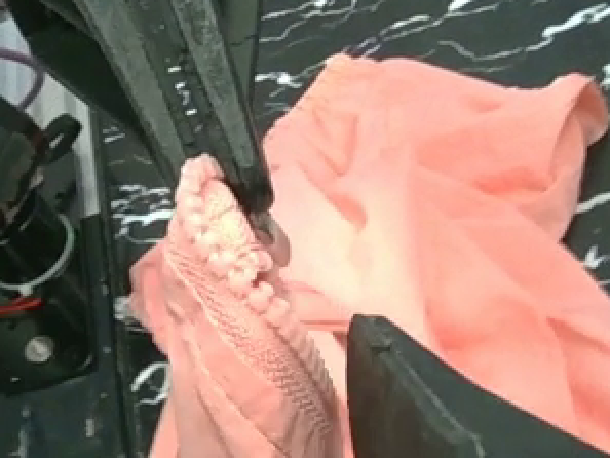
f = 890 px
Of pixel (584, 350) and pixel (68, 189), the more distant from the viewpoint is pixel (68, 189).
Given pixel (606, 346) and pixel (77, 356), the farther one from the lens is pixel (77, 356).
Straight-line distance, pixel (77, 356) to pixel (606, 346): 0.308 m.
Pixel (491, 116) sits 0.529 m from the camera.
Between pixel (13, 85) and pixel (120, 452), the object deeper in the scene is pixel (13, 85).
